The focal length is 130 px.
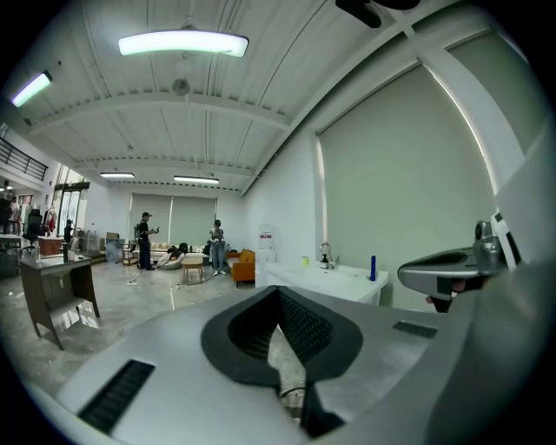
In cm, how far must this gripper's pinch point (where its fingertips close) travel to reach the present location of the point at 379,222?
120.1

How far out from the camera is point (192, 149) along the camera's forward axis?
7.767ft

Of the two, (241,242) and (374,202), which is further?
(241,242)

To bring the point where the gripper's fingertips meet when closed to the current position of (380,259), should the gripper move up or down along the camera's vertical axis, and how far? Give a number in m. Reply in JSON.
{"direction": "down", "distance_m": 0.256}

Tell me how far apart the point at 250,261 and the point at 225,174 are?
2.394 meters

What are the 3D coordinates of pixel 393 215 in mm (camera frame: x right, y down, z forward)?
(917, -50, 844)

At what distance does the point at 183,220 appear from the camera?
4.123 m

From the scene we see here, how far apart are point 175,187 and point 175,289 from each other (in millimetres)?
3699

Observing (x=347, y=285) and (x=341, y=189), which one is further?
(x=341, y=189)

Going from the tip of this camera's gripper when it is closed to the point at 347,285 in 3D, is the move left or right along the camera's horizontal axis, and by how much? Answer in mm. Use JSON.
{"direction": "right", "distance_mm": 436}

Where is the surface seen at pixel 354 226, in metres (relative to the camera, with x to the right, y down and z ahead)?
(0.742, 0.040, 1.183)

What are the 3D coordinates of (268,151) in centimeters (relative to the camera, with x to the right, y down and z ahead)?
(-21.4, -151.2, 261.1)

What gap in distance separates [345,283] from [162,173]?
4887 millimetres

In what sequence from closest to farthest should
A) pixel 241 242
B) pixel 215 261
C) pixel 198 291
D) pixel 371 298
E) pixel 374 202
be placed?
pixel 371 298, pixel 374 202, pixel 198 291, pixel 215 261, pixel 241 242

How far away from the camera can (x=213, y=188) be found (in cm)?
463.5

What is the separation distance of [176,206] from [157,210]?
2.507 ft

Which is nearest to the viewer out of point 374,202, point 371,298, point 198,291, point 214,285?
point 371,298

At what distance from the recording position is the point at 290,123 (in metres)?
1.704

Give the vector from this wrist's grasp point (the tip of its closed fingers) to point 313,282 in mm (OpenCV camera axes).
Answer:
(234, 358, 734)

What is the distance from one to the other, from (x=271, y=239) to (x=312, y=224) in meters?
1.007

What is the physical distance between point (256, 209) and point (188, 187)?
2.973 meters

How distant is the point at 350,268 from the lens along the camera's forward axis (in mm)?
1006

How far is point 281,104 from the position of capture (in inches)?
59.90

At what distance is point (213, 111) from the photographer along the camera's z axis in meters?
1.473

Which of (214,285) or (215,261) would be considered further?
(215,261)

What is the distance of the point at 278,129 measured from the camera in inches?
80.93

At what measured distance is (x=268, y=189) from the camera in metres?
2.896
